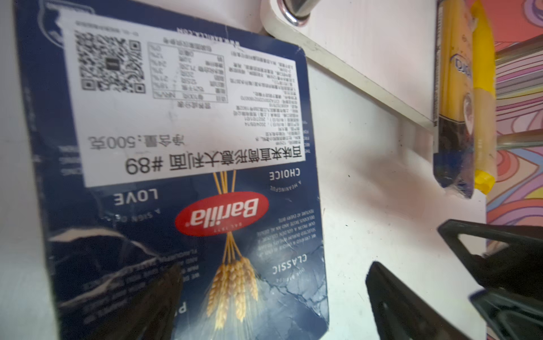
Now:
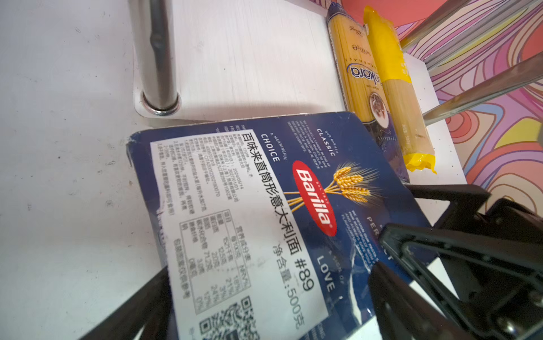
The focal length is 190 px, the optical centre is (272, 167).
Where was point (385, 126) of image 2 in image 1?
[470, 132]
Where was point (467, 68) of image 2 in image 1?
[525, 111]
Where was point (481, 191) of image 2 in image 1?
moved
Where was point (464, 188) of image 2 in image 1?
moved
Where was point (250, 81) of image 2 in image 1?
[369, 28]
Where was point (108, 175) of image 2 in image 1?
hidden
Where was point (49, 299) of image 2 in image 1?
hidden
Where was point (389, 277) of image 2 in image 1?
on the gripper
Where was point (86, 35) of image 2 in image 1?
out of view
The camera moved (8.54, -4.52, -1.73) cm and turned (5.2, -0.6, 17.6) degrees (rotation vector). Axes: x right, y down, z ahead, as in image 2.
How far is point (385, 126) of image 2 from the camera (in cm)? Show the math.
Match in image 1: (470, 132)
Lens distortion: small
Without the rotation = (470, 132) rotated by (-5.2, 0.6, -17.6) degrees = (452, 92)
Shift in x = 452 - 385 = 67 px
Pixels from centre = 452 - 272 = 180 px
Depth = (focal length × move right - pixels from centre × move ahead) / shift = (190 × 8.54 - 180 × (-1.73)) / 67 = (1622.6 - (-311.4)) / 67 = 1934 / 67 = 28.9 cm
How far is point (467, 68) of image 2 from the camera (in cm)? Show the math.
Match in image 1: (525, 111)
Lens distortion: small, but non-square pixels can throw off triangulation
Depth by eye ≈ 64.7 cm
